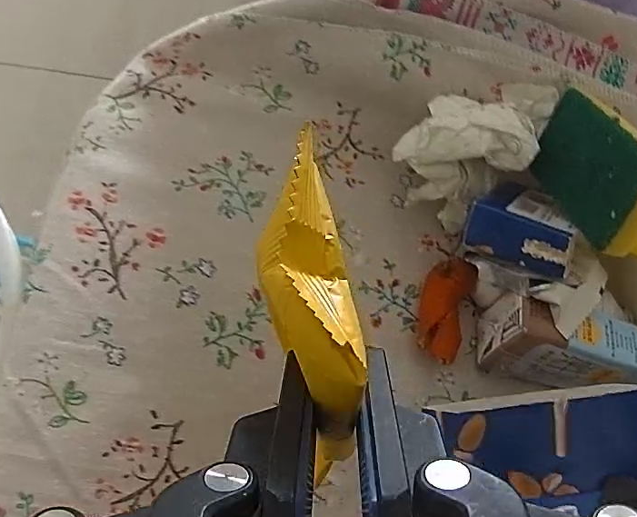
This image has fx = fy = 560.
What's the depth of the surface at <335, 289> in this frame? A rough figure will do. Approximately 11 cm.
Does the surface at <542, 362> lie beyond 50 cm of the camera? Write 1 for yes and 0 for no. 0
Please tell me the depth of the surface at <499, 108> as seen from the camera. A rough figure will do. Approximately 29 cm.
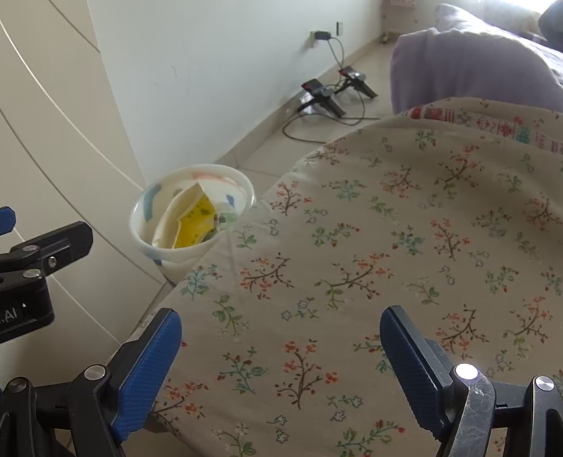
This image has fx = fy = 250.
What's the depth of the surface at <426, 274> in this frame? A rough figure will do. Approximately 26 cm.
Does the surface at <349, 403> lie beyond 10 cm of the camera? Write 1 for yes and 0 for no. 1
Please tell me the depth of the surface at <417, 140> as seen from the camera. A rough figure will do. Approximately 33 cm.
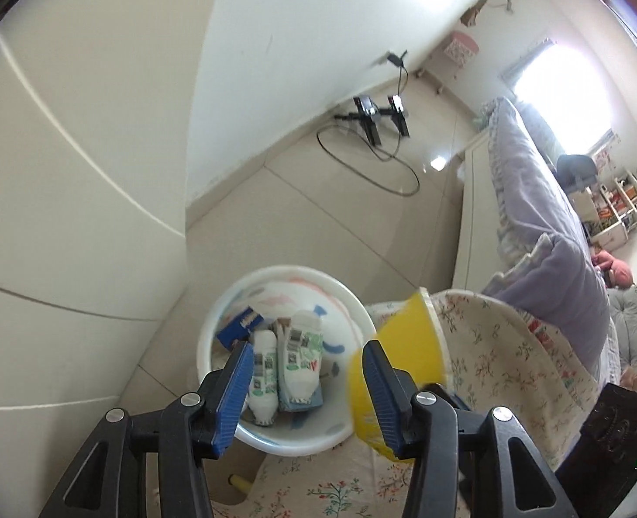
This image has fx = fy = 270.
What's the depth of the surface at <363, 503> in this frame? A rough figure will do. Approximately 18 cm.
Does the surface at <321, 166> lie beyond 59 cm of the camera? Write 1 for yes and 0 for no. 1
Please tell me the depth of the surface at <293, 175> as seen from the camera. A rough figure will do. Approximately 75 cm.
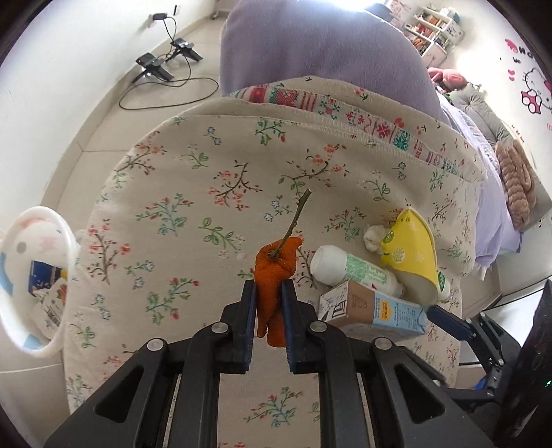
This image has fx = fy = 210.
What's the depth of the surface at <440, 260> in this frame? A rough figure will do. Approximately 26 cm.
Does the surface at <245, 339> lie beyond 16 cm of the camera? Write 1 for yes and 0 for no. 0
Please tell me the depth of the surface at <187, 103> as seen from the camera. A rough figure will do. Approximately 68 cm.
